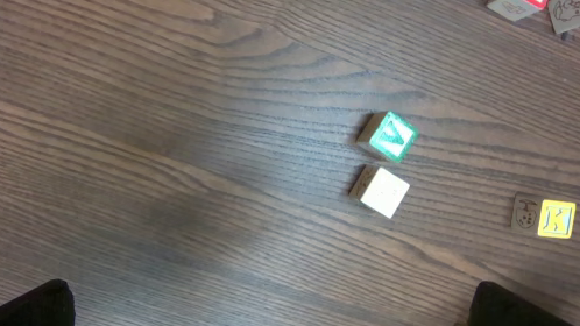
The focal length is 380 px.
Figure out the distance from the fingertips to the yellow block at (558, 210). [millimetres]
Around 316 millimetres to the yellow block at (558, 210).
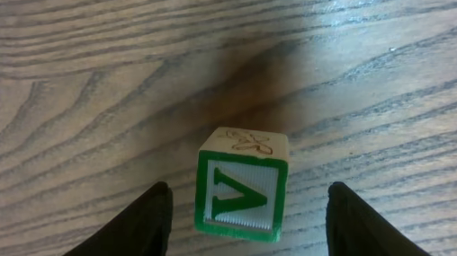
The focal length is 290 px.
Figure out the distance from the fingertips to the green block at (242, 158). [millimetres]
Around 14 millimetres to the green block at (242, 158).
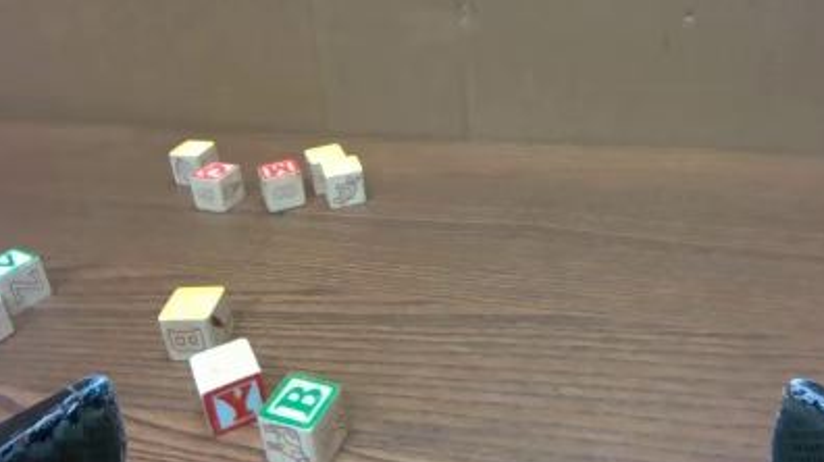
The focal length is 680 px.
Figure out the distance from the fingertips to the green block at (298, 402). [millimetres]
Around 242 millimetres to the green block at (298, 402).
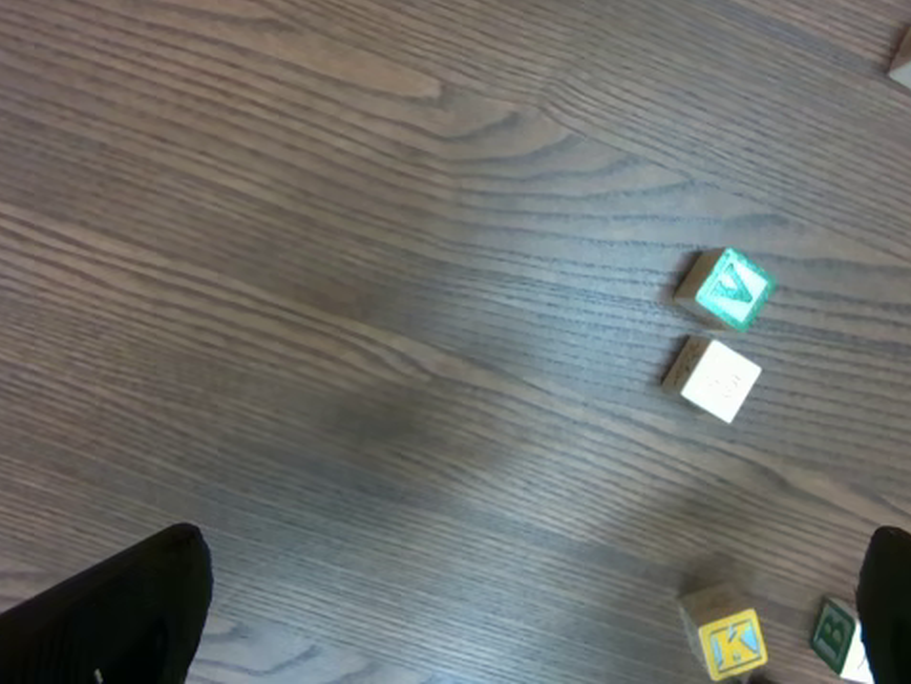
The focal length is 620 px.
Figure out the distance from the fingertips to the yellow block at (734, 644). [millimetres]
Around 252 millimetres to the yellow block at (734, 644).
